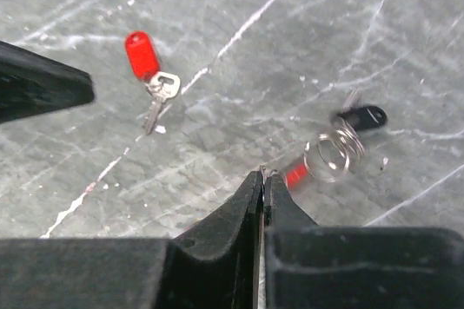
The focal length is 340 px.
For a two-finger grasp, how wide is the red-tagged key near (142, 56)? In centimetres, please. No need to be exact.
=> I'd estimate 2 cm.
What depth would a depth sensor at the camera report for the red-tagged key near (142, 56)? In centimetres, please. No need to be exact.
=> It's roughly 29 cm from the lens.
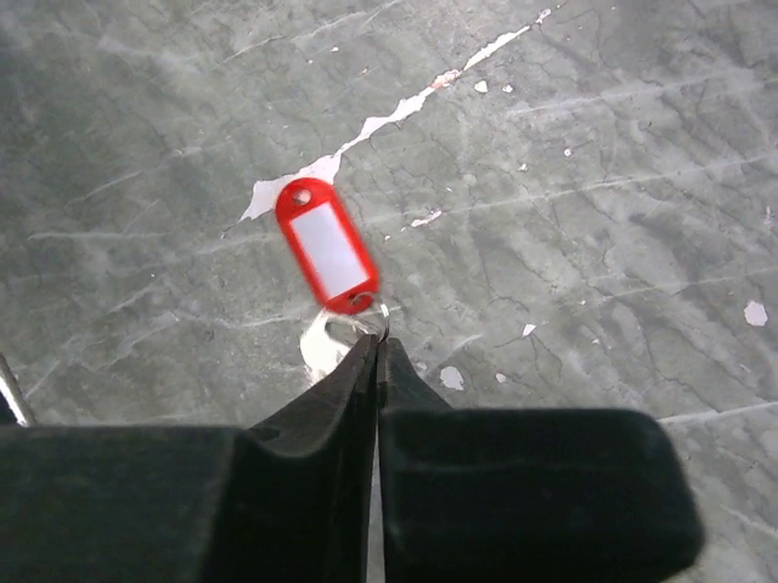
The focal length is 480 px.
For a two-finger grasp, how wide is the red oblong fob? In centimetres, please. No need to be exact.
=> I'd estimate 2 cm.
What depth would a depth sensor at the camera report for the red oblong fob? In centimetres, please. No need to be exact.
=> It's roughly 16 cm from the lens.
